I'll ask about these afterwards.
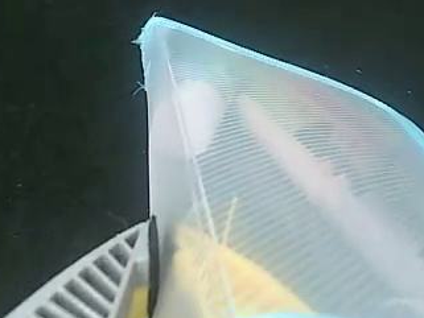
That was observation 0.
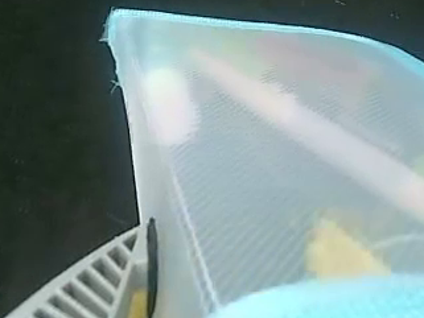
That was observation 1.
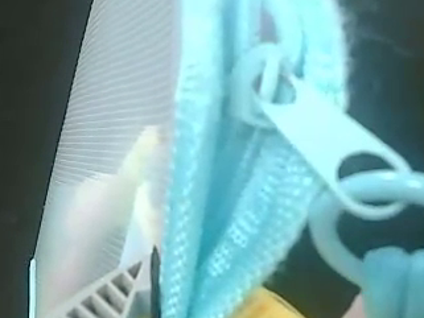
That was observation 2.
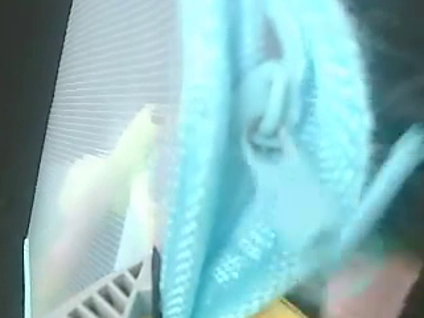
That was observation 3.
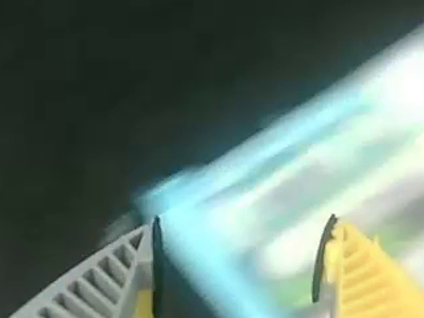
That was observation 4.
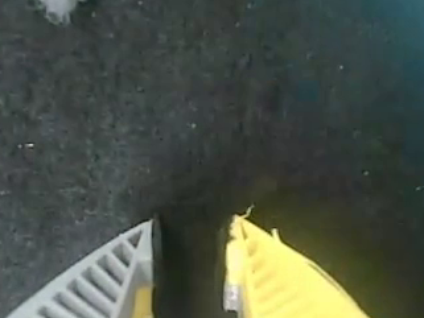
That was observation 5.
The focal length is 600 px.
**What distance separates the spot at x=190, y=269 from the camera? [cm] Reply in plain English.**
Estimated at 11.9cm.

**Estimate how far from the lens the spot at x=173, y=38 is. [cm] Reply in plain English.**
10.9cm from the camera.

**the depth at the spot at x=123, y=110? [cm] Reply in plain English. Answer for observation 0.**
Estimated at 26.7cm.

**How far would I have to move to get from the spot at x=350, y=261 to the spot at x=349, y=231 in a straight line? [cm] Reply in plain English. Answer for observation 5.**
Estimated: 0.6cm.

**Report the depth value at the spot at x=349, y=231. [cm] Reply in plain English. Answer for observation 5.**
Maybe 11.7cm.

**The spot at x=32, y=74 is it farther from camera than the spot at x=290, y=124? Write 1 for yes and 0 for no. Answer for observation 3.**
1

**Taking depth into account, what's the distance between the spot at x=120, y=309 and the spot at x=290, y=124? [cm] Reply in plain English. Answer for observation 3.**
It comes to 4.4cm.

